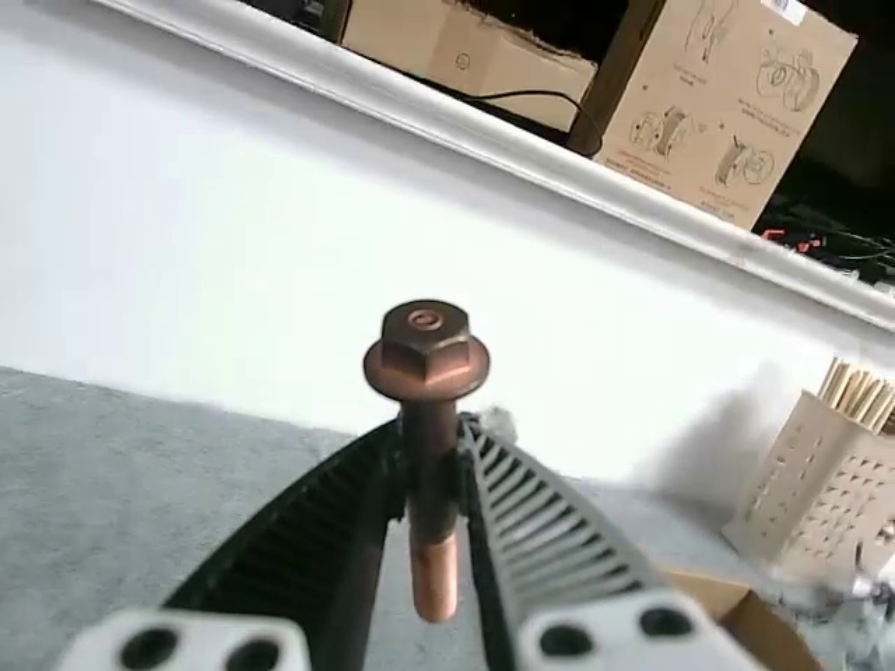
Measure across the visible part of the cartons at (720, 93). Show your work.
Real size ≈ 16.7 cm
Edge pixels: (613, 41), (805, 134)
Size in pixels = √((805 − 613)² + (134 − 41)²) = 213 px
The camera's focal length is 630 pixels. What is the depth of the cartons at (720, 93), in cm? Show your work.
Distance = focal length × real size / size in pixels = 630 × 16.7 / 213 = 49.4 cm
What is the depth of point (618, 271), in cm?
51.9
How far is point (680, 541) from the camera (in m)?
0.54
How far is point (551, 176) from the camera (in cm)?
44.0
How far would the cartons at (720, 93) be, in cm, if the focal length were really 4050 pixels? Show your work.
Distance = focal length × real size / size in pixels = 4050 × 16.7 / 213 = 317.5 cm
